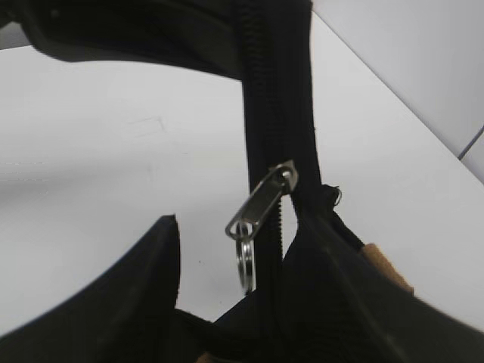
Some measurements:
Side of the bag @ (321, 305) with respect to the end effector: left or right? Right
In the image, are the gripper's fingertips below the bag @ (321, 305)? No
